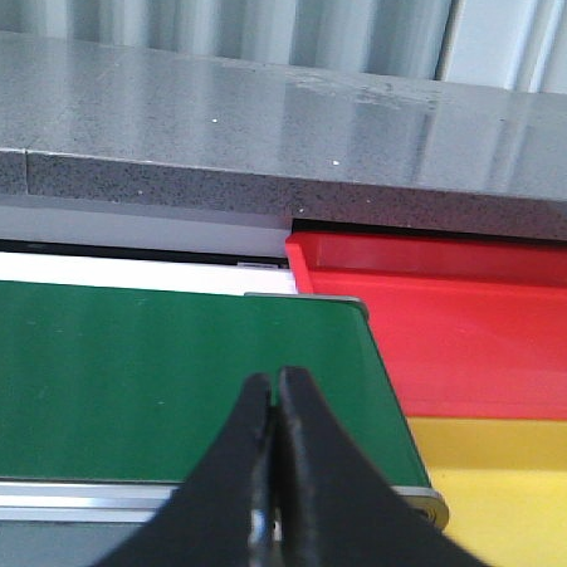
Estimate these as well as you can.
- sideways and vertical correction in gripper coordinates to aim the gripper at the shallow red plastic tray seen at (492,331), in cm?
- right: 17.5 cm / down: 17.0 cm
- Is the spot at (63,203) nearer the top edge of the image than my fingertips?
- yes
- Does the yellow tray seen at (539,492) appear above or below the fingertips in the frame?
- below
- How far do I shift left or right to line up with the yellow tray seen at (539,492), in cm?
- right: 14.8 cm
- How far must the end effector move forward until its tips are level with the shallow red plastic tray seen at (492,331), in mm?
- 358 mm
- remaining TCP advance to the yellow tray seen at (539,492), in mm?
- 188 mm
